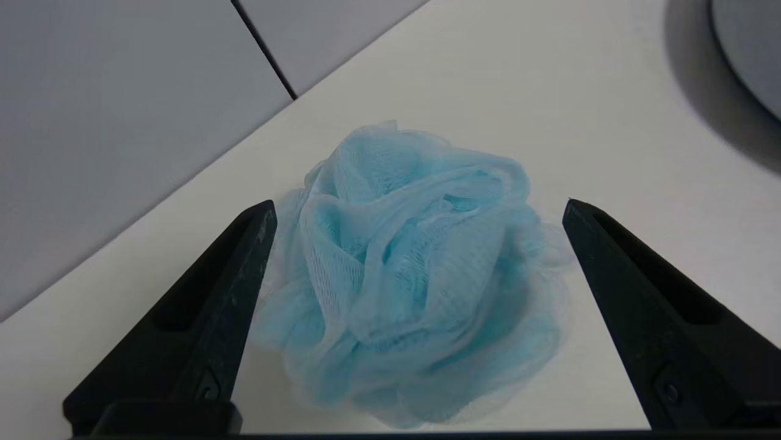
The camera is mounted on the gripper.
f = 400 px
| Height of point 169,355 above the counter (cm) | 17.8 |
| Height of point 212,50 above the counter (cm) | 7.5 |
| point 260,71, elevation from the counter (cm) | 4.1 |
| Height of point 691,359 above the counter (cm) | 16.2 |
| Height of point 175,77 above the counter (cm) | 7.5 |
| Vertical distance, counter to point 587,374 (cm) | 0.0 |
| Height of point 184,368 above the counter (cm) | 17.9 |
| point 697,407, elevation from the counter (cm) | 16.1 |
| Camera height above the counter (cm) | 24.4 |
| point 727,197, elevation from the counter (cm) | 0.0 |
